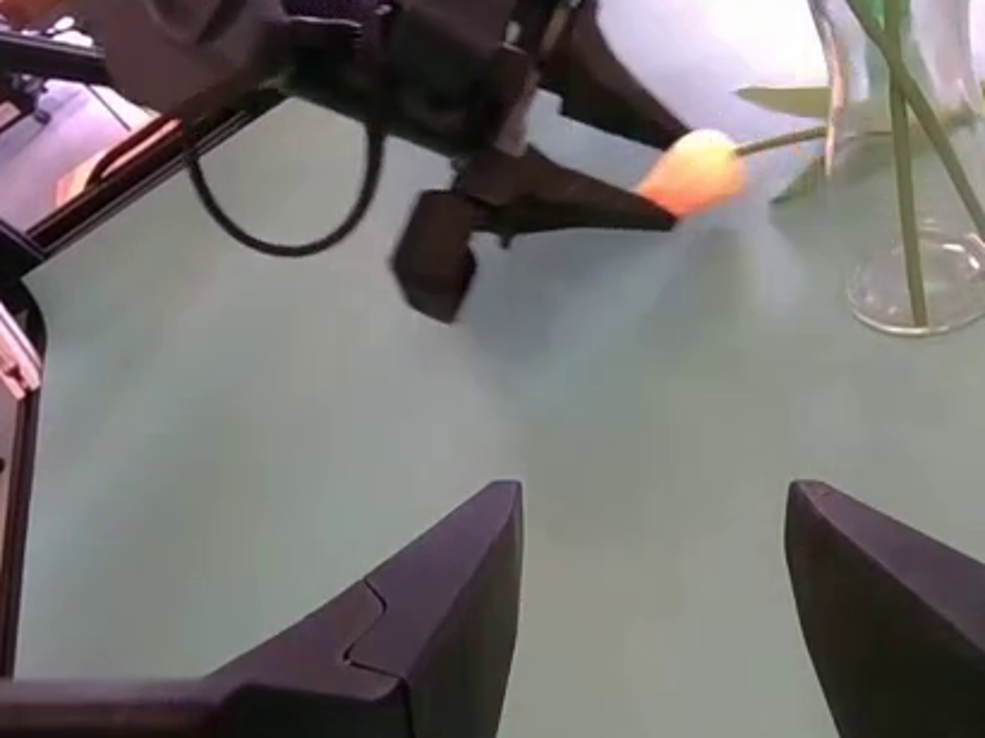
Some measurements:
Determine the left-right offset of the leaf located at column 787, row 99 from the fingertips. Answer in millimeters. right 77 mm
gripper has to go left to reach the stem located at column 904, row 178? no
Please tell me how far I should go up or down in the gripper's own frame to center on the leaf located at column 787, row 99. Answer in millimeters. up 55 mm
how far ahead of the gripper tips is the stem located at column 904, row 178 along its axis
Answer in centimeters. about 15.4 cm
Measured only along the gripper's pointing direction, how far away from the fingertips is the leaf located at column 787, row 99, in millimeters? about 299 mm
